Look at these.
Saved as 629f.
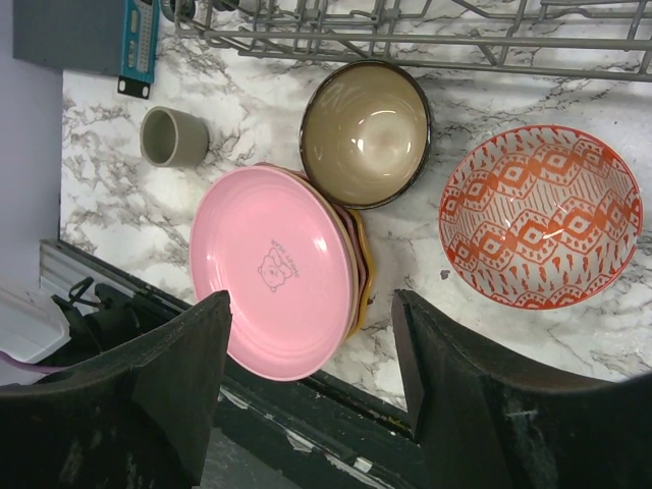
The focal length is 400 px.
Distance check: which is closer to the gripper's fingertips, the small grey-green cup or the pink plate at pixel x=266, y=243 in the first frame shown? pink plate
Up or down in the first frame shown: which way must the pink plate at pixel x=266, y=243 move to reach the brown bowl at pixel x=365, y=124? up
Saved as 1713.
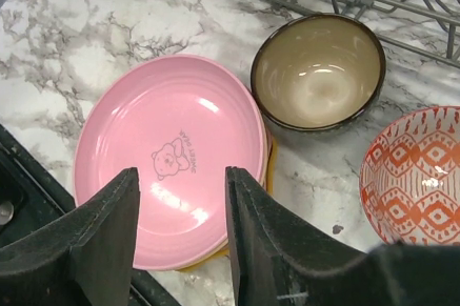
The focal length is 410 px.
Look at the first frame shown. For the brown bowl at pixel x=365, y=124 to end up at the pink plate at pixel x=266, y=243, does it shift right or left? left
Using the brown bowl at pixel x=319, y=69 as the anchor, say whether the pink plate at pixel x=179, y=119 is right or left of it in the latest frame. left
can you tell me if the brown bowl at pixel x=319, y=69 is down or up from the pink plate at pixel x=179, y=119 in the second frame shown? up
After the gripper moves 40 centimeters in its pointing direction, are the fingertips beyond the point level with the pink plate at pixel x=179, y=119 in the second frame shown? Yes.
